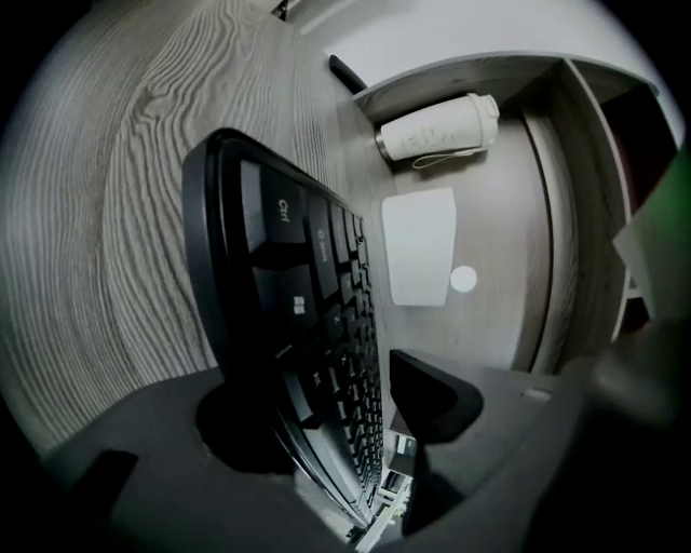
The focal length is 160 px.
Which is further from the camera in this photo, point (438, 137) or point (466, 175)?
point (466, 175)

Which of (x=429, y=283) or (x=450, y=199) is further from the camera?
(x=429, y=283)

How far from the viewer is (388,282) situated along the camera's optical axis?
9.28 inches

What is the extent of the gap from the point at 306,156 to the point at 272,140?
0.031m

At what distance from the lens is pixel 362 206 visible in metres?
0.181

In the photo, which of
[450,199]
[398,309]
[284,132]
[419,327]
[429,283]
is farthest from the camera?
[419,327]

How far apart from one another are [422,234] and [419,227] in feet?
0.037

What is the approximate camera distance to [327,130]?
13.0cm

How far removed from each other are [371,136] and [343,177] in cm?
15.2

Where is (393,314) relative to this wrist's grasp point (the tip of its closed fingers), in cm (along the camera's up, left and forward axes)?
(-1.1, -6.8, 14.3)

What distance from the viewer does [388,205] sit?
223mm

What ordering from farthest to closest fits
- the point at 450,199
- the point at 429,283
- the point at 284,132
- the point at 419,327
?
the point at 419,327
the point at 429,283
the point at 450,199
the point at 284,132

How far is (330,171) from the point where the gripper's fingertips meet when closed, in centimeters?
15.3

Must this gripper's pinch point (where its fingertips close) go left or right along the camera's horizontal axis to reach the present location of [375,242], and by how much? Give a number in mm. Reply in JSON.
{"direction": "right", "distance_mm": 29}

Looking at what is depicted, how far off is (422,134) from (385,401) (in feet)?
1.446

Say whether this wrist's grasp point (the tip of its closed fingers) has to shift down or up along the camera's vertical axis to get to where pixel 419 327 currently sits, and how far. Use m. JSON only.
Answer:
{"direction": "down", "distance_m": 0.061}

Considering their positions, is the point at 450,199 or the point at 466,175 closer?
the point at 450,199

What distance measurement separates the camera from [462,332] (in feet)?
0.904

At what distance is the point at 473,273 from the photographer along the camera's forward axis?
25.0 centimetres

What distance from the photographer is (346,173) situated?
15.5 centimetres

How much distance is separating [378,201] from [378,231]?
48mm

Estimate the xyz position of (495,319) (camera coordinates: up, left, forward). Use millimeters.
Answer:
(-83, -278, 236)

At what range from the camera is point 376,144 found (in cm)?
23.0

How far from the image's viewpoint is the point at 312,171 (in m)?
0.116

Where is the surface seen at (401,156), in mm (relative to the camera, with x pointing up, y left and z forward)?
(206, -95, 237)

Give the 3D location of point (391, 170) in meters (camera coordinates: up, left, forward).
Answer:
(0.206, -0.089, 0.281)

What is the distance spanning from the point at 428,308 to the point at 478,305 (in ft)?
0.324
